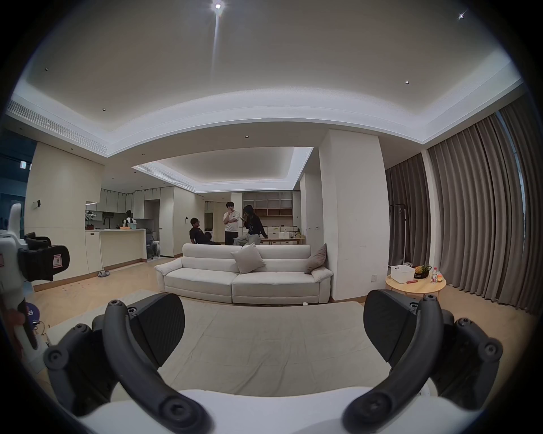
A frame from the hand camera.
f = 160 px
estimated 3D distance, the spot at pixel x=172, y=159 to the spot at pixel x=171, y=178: 4 ft
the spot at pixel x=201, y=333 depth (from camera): 2 ft
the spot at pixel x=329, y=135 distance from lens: 6 ft
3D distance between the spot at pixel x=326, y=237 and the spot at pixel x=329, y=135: 5 ft
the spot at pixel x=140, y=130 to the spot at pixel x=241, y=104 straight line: 6 ft
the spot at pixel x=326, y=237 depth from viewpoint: 7 ft
